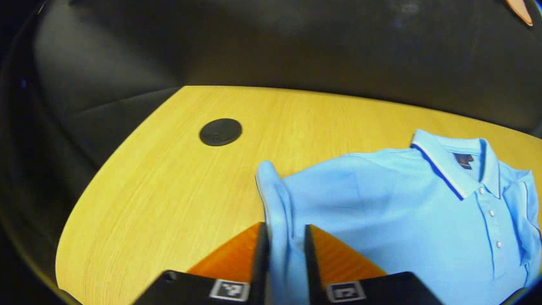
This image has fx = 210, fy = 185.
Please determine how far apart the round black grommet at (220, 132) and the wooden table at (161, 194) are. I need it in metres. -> Straight line: 0.104 m.
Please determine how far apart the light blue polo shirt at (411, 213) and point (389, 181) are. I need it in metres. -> Straight line: 0.041 m.
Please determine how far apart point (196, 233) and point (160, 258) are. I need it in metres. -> Straight line: 0.040 m.
